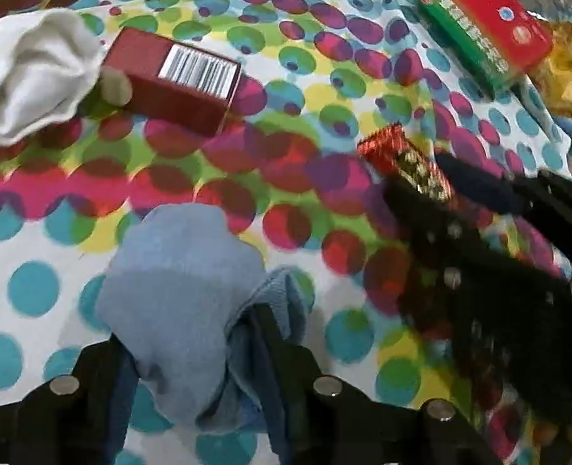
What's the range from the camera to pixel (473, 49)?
25.0 centimetres
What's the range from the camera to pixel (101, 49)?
14.0 centimetres
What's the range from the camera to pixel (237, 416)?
10.7 centimetres
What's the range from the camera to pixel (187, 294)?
10.4 centimetres
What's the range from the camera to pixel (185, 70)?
15.6 centimetres
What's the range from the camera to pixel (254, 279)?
11.3 centimetres
